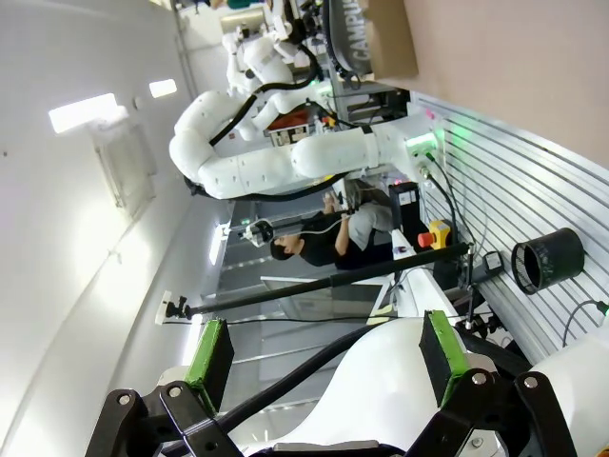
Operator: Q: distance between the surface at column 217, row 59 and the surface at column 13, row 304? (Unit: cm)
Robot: About 527.5 centimeters.
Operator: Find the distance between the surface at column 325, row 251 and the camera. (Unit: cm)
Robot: About 283.2 centimeters.
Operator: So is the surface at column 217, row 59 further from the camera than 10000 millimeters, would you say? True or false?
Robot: False.
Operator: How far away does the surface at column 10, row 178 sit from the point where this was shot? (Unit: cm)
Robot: About 141.1 centimeters.
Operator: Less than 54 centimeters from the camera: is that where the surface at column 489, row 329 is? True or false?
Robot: False.
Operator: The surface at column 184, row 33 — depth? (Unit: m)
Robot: About 5.094 meters.
